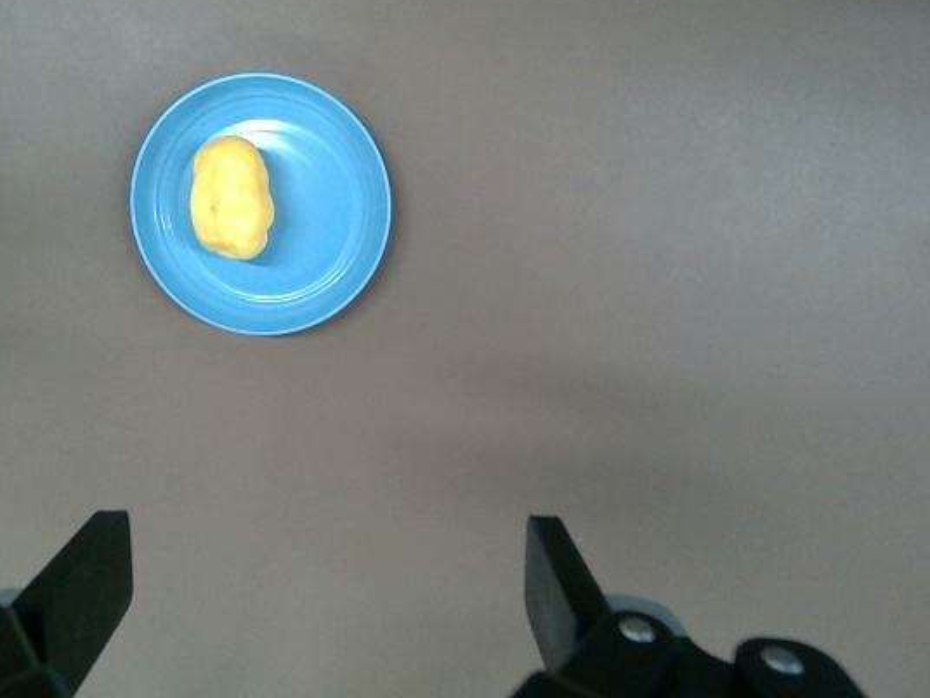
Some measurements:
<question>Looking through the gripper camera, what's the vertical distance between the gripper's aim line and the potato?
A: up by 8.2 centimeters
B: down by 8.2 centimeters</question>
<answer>A</answer>
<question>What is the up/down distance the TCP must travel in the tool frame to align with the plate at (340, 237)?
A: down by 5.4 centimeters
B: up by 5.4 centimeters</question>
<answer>B</answer>
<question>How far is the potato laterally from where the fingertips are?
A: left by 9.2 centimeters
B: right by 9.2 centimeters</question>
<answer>A</answer>
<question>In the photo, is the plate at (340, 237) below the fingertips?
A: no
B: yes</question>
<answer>A</answer>
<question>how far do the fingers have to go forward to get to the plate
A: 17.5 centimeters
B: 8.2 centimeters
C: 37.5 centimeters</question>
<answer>C</answer>
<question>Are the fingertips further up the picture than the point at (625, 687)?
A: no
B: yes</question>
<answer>B</answer>
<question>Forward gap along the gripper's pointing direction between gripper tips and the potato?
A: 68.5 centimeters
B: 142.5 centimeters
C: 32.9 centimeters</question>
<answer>C</answer>
